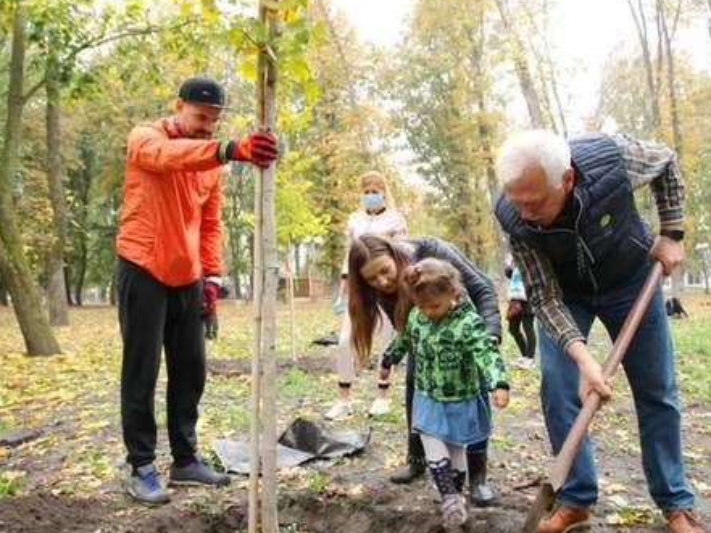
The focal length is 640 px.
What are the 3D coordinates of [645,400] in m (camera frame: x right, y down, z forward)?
(1.33, 0.62, 2.91)

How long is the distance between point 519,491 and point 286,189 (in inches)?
231

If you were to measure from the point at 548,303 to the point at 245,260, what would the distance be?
32947mm

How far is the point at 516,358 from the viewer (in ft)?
30.0

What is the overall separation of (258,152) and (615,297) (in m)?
1.72

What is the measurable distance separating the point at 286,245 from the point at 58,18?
4.24 m

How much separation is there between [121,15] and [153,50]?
0.79 m

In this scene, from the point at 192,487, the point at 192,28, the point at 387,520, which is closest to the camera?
the point at 387,520

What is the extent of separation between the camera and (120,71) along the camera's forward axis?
10.2 meters

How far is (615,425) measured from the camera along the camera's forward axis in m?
5.31

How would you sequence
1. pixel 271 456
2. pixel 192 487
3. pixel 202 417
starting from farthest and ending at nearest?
pixel 202 417 > pixel 192 487 > pixel 271 456

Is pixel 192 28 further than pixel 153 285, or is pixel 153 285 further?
pixel 192 28

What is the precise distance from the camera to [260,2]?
2428mm

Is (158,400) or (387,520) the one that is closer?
(387,520)

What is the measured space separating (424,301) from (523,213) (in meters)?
0.77

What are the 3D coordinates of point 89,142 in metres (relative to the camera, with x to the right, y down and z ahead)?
(-12.24, -5.69, 30.08)

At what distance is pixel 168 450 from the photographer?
15.5 feet

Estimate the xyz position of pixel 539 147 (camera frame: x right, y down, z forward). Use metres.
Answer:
(0.68, -0.44, 2.38)

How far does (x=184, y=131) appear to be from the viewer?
334cm

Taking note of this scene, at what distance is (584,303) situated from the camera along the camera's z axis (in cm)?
301

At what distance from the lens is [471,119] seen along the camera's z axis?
25.4 meters

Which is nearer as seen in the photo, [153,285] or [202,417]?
[153,285]

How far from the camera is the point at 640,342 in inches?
113
